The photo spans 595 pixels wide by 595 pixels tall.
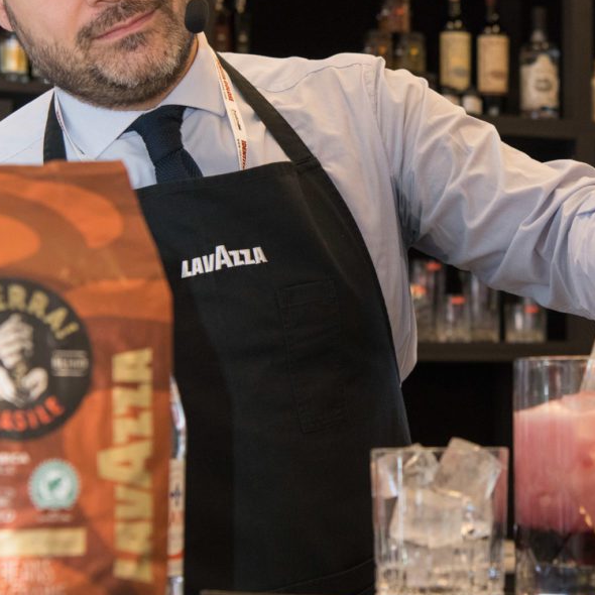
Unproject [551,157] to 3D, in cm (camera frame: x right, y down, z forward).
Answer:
(58, -32, 322)

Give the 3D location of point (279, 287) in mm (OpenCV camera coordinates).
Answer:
(-19, -10, 1510)

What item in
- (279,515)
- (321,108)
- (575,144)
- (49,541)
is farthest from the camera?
(575,144)

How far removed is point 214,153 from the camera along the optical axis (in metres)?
1.65

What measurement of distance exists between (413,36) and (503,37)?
0.20 meters

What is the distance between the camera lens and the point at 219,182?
1505mm

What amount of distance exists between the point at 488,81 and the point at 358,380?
175 centimetres

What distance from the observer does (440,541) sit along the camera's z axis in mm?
923

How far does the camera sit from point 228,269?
149 centimetres

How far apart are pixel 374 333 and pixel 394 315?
116 millimetres

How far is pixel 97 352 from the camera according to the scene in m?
0.82

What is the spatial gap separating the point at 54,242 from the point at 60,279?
3 cm

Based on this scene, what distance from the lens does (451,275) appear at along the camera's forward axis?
11.1ft

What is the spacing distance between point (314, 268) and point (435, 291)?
163cm

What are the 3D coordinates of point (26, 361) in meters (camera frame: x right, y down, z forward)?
(-0.15, 0.04, 0.80)

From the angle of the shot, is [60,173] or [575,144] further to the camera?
[575,144]

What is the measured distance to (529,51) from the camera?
318cm

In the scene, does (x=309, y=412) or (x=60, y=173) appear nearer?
(x=60, y=173)

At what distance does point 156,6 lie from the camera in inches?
61.6

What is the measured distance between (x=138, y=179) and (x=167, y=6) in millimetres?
201

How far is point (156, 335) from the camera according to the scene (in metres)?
0.84

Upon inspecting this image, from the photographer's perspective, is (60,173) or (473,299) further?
(473,299)

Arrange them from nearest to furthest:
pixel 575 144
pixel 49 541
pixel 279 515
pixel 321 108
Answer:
pixel 49 541, pixel 279 515, pixel 321 108, pixel 575 144
